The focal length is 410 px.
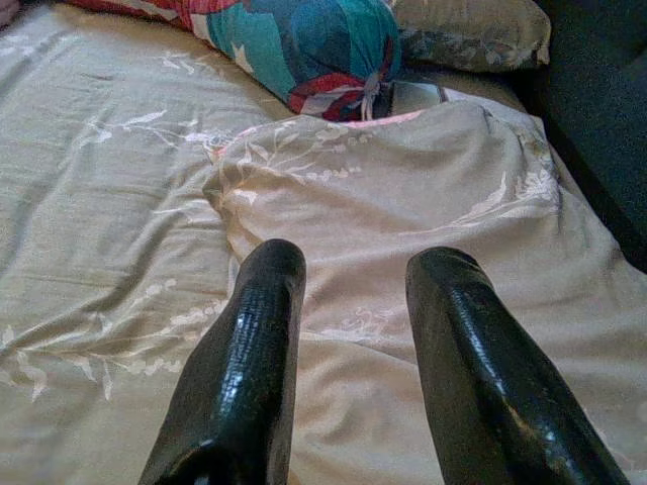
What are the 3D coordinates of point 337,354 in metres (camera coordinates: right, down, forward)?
(0.006, 0.078, 0.287)

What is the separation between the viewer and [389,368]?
279 mm

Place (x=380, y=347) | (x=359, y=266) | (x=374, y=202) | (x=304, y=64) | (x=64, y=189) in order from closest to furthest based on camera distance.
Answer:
1. (x=380, y=347)
2. (x=359, y=266)
3. (x=374, y=202)
4. (x=64, y=189)
5. (x=304, y=64)

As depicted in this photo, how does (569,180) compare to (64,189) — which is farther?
(569,180)

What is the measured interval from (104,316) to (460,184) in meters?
0.383

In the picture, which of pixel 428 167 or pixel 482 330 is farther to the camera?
pixel 428 167

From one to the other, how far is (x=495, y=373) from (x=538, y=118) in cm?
81.2

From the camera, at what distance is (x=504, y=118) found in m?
0.663

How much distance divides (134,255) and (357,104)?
15.02 inches

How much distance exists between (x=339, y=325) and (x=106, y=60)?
691 millimetres

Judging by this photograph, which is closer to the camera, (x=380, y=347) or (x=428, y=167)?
(x=380, y=347)

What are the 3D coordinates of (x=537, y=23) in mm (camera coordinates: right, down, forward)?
(381, -400, 735)

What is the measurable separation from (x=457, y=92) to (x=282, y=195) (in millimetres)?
458

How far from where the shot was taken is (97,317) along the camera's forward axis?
1.296 ft

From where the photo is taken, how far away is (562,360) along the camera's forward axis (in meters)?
0.287

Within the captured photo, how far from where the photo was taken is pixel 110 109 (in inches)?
24.55

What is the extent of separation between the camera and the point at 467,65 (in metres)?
0.787

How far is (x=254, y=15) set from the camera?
60.9cm

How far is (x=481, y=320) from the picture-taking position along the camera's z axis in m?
0.069

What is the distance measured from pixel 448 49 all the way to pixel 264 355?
82.6cm

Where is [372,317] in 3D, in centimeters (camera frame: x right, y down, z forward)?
(3.4, 5.7, 31.1)

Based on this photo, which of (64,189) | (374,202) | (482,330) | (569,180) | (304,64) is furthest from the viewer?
(569,180)

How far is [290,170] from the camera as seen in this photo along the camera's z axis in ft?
1.404
